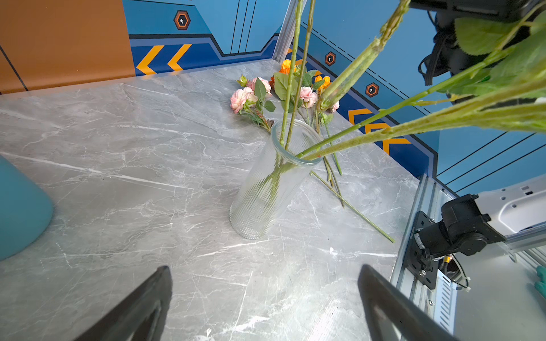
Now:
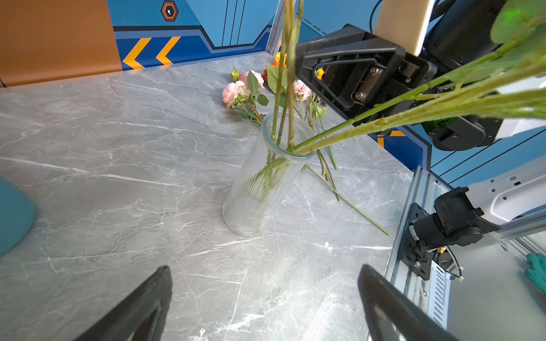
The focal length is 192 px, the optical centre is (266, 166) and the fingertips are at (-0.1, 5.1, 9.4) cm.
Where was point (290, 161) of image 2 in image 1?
[298, 166]
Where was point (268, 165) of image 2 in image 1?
[277, 170]
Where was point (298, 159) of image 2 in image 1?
[306, 165]
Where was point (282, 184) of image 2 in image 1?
[289, 189]
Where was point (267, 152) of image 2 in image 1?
[275, 157]
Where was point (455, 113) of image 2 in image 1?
[457, 124]
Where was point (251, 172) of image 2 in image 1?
[259, 176]
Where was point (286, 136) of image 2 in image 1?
[294, 141]
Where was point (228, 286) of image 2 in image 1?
[234, 288]
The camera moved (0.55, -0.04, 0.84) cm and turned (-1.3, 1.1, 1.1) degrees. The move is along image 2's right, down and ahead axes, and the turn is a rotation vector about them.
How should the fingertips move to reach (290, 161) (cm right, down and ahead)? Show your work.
In image 1: (298, 166)
Lens distortion: small
With the camera's turn undone = (298, 166) rotated by (1.3, -1.1, -1.1) degrees = (294, 161)
Shift in x = 294 - 290 = 4 px, too small to triangulate
Depth by eye: about 19.7 cm
Right of the camera = (x - centre x) * depth / focal length = (290 - 266) * 19.7 / 192 = 2.5 cm
Down from the camera = (y - centre y) * depth / focal length = (161 - 166) * 19.7 / 192 = -0.5 cm
From the fingertips = (right, down, depth) - fingertips = (2.5, -0.5, 19.7) - (-0.1, 5.1, 9.4) = (2.6, -5.6, 10.3) cm
If I closed now, would that point be between the fingertips? no
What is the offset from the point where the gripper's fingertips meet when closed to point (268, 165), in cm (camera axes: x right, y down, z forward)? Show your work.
In image 1: (277, 170)
Lens distortion: small
With the camera's turn undone = (277, 170) rotated by (1.3, -1.1, -1.1) degrees = (273, 165)
Shift in x = 273 - 268 = 5 px, too small to triangulate
Depth by eye: about 21.2 cm
Right of the camera = (x - centre x) * depth / focal length = (268 - 266) * 21.2 / 192 = 0.2 cm
Down from the camera = (y - centre y) * depth / focal length = (165 - 166) * 21.2 / 192 = -0.1 cm
From the fingertips = (right, down, depth) - fingertips = (0.2, -0.1, 21.2) - (-0.1, 5.1, 9.4) = (0.3, -5.2, 11.8) cm
If I closed now, would that point be between the fingertips? no
